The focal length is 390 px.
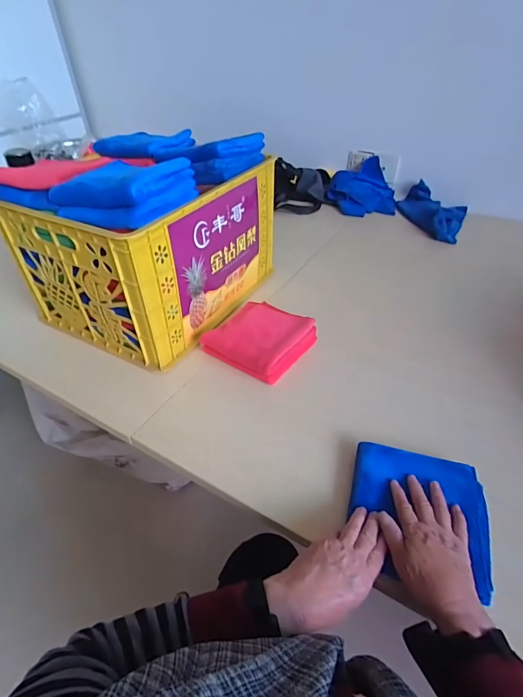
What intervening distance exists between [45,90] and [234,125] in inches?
39.85

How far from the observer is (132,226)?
1.960 ft

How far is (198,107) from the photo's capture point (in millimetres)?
2345

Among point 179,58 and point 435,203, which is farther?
point 179,58

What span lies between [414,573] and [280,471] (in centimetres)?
22.4

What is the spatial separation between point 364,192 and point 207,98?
137.8cm

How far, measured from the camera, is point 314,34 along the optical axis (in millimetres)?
1911

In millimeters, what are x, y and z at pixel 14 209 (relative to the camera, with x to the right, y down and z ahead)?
(-450, -253, 706)

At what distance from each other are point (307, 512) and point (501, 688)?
26.0 centimetres

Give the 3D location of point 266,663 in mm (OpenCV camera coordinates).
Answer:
(4, 226, 286)

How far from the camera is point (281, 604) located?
0.411 m

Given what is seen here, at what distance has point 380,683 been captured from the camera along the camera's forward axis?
0.309m

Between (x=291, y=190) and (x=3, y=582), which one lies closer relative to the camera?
(x=291, y=190)

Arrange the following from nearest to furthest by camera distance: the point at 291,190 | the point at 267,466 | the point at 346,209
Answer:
the point at 267,466, the point at 346,209, the point at 291,190

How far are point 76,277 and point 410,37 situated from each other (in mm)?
1758

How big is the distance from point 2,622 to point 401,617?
2.115m

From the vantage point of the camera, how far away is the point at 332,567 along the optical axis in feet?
1.439

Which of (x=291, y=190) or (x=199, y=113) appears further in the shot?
(x=199, y=113)

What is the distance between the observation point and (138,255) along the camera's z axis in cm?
61.5

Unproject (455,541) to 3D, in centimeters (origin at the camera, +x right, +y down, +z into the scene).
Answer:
(23.5, 23.4, 48.2)

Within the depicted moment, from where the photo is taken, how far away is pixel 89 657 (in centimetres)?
34.6

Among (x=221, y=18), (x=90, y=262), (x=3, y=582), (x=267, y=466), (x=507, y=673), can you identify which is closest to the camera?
(x=507, y=673)

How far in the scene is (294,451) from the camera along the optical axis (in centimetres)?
61.5
